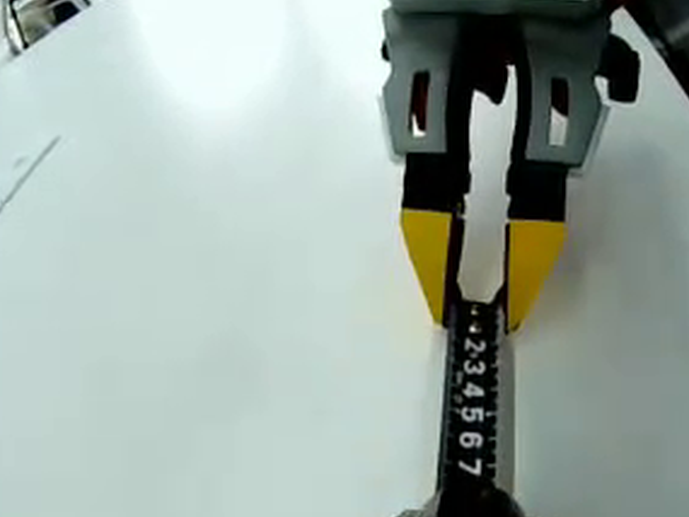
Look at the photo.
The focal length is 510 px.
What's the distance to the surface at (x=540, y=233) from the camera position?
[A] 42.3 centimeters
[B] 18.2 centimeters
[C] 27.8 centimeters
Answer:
[B]
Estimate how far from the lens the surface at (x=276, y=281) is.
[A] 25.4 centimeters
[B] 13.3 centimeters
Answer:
[A]
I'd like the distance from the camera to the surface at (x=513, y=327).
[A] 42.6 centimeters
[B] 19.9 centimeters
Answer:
[B]
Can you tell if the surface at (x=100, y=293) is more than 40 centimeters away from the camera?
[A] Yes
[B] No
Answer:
[B]
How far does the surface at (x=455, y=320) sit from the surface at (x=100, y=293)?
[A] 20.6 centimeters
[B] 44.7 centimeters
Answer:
[A]
